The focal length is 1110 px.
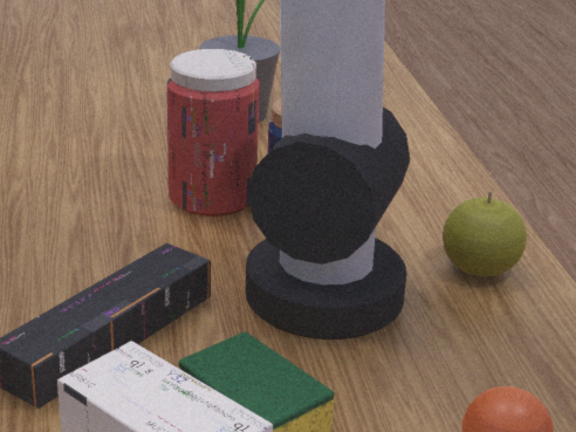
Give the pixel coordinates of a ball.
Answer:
(507,431)

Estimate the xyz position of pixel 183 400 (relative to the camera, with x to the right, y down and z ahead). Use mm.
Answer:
(-62, 109, 656)

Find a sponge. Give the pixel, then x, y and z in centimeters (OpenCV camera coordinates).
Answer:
[267, 390], at (-1.3, 11.4, 72.8)

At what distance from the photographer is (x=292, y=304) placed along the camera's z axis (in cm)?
84.0

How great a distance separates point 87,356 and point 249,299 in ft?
0.491

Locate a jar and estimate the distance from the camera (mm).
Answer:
(212, 130), 981 mm

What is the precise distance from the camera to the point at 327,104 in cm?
79.1

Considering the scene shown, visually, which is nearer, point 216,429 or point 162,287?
point 216,429

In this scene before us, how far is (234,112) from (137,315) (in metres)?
0.237

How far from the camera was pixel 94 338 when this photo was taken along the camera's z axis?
786mm

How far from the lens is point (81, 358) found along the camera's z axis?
0.781 m

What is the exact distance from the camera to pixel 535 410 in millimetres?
696

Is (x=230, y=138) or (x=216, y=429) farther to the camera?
(x=230, y=138)

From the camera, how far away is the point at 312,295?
2.757 ft

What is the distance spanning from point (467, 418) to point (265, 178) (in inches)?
8.98

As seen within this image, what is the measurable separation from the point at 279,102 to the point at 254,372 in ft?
0.965

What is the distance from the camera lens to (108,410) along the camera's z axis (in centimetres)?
64.4

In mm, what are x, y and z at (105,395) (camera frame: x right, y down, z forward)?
(-108, 107, 657)

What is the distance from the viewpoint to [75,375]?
0.674m

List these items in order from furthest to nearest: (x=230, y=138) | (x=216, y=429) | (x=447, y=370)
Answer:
(x=230, y=138), (x=447, y=370), (x=216, y=429)
